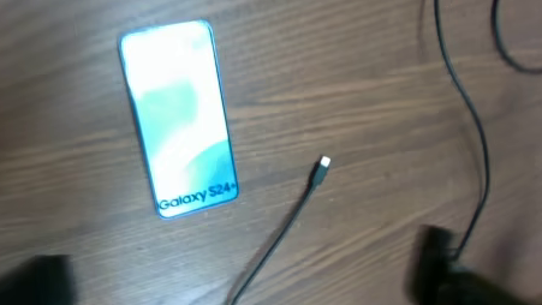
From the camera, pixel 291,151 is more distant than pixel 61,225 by 7.5 cm.
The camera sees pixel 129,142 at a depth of 31.7 cm.
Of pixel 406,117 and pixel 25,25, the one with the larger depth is pixel 406,117.
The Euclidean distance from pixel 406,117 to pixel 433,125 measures 3.9 cm.
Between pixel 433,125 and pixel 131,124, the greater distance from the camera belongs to pixel 433,125.
